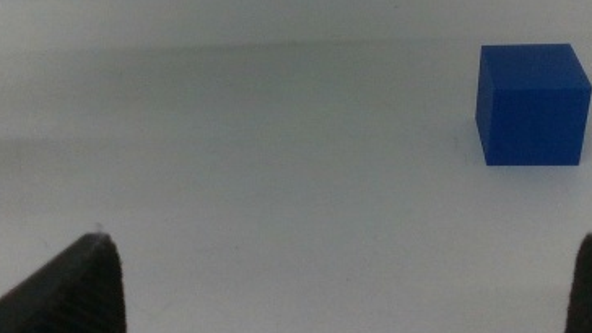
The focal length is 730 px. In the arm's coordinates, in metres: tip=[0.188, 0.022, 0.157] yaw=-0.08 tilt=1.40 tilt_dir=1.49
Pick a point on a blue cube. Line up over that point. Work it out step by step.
Blue cube: at (534, 106)
Going straight down, the gripper lands: below the image
Error right in the image ≈ 0.110 m
Error up in the image ≈ 0.250 m
Image right, in the arm's axes = (cos(yaw), sin(yaw)) = (cos(-0.08), sin(-0.08)) = (0.997, -0.080)
Image up, in the arm's axes = (-sin(yaw), cos(yaw)) = (0.080, 0.997)
Move = error right × image right + error up × image up = 0.110 × (0.997, -0.080) + 0.250 × (0.080, 0.997) = (0.130, 0.240) m
New position = tip + move = (0.188, 0.022) + (0.130, 0.240) = (0.318, 0.262) m
Distance to move = √(0.130² + 0.240²) = 0.273 m
Lined up before the move (within 0.02 m)? 0.273 ≥ 0.02, so no
